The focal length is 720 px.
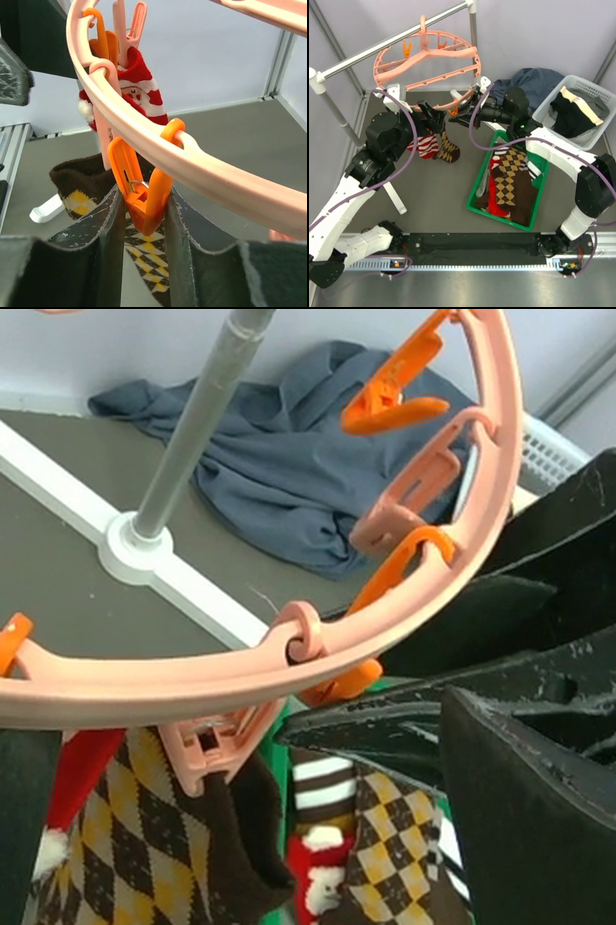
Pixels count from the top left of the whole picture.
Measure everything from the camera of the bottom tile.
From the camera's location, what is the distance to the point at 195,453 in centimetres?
48.7

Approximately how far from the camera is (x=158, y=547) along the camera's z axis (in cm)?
58.3

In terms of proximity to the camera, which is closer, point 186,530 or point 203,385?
point 203,385

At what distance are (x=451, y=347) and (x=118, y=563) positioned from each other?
45.8cm

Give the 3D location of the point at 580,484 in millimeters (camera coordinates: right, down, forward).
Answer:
(79, -39, 217)

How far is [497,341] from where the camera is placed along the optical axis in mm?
252

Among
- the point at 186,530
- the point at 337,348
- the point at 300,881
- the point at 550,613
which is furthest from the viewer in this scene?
the point at 337,348

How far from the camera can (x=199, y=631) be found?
1.963ft

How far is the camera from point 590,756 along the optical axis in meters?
0.217

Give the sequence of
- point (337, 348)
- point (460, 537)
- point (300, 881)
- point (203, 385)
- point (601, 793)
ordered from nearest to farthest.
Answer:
1. point (601, 793)
2. point (460, 537)
3. point (203, 385)
4. point (300, 881)
5. point (337, 348)

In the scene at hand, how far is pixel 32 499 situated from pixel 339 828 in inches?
14.17

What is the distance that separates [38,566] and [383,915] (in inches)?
14.27

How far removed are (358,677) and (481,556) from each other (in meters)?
0.047

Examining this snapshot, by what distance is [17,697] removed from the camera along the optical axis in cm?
11.0

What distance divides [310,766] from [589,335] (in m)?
0.635

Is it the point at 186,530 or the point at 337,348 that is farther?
the point at 337,348

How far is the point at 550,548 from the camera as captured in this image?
216 mm

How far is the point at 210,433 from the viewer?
470 mm

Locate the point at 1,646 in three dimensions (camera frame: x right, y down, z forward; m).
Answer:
(-0.049, 0.005, 0.111)

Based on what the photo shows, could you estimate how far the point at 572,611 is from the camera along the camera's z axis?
228 millimetres

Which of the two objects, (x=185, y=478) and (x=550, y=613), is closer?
(x=550, y=613)

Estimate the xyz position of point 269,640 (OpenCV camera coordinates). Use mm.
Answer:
(-9, 5, 156)

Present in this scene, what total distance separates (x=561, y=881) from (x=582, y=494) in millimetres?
149
